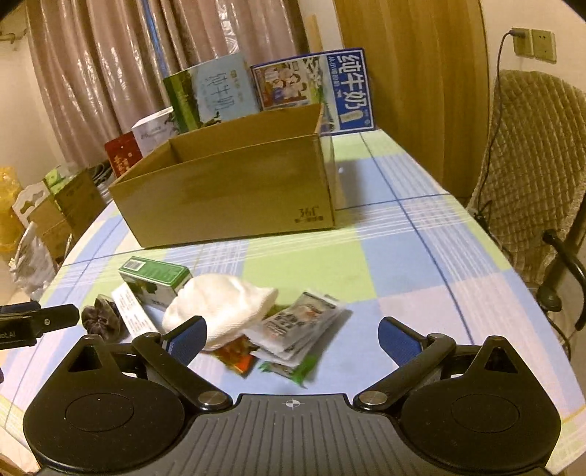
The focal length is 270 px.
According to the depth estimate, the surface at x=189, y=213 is 0.375 m from the camera.
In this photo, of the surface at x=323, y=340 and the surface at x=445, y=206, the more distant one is the surface at x=445, y=206.
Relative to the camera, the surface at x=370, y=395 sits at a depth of 0.058 m.
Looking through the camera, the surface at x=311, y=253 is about 0.338 m away.
